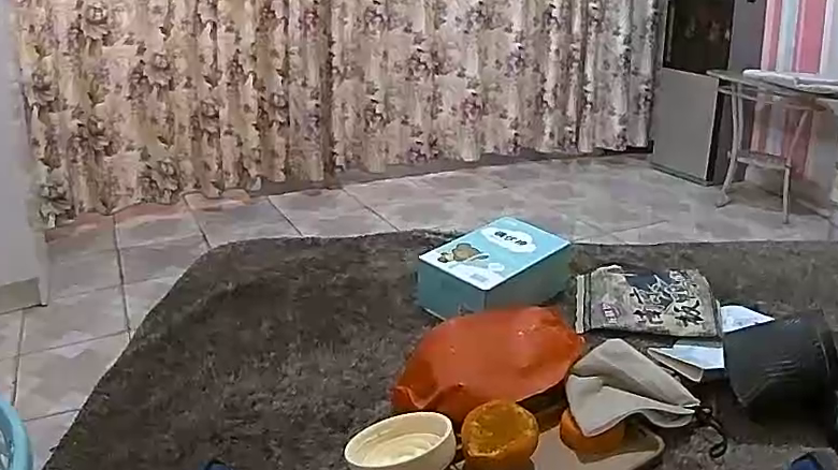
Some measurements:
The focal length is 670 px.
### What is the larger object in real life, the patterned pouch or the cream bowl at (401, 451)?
the patterned pouch

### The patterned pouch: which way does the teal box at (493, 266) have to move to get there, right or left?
right

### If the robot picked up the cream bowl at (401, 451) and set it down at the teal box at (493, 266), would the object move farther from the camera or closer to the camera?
farther

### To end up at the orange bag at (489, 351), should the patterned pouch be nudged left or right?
left

